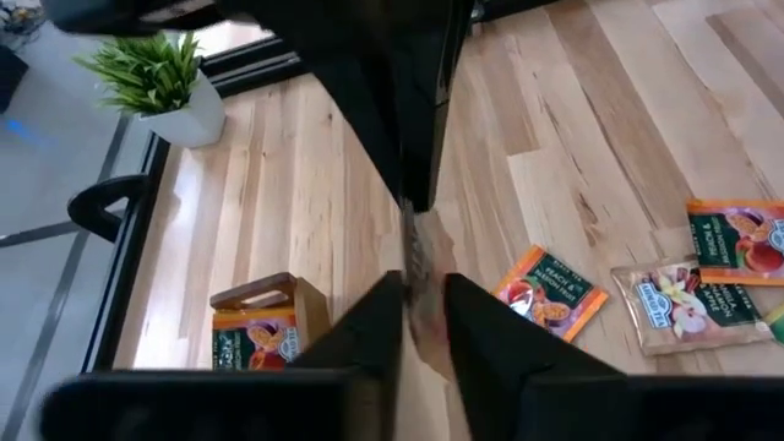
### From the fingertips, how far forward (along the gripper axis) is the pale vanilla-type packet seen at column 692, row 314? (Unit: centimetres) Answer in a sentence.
The forward offset of the pale vanilla-type packet seen at column 692, row 314 from the gripper's fingertips along the tool axis is 13.5 cm.

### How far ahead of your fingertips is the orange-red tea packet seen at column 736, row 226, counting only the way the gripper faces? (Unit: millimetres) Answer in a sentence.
To be level with the orange-red tea packet seen at column 736, row 226, the gripper must still advance 170 mm.

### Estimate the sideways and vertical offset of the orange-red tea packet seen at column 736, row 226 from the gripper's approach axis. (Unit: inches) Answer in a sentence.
The sideways and vertical offset from the gripper's axis to the orange-red tea packet seen at column 736, row 226 is 9.3 in right and 1.7 in down.

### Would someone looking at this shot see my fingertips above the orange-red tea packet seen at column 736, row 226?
No.

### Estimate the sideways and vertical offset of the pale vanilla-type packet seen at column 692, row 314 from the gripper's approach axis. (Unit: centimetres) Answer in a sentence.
The alignment correction needed for the pale vanilla-type packet seen at column 692, row 314 in the gripper's own frame is 19.2 cm right and 9.4 cm down.

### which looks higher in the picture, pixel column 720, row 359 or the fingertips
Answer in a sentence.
The fingertips are higher in the picture.

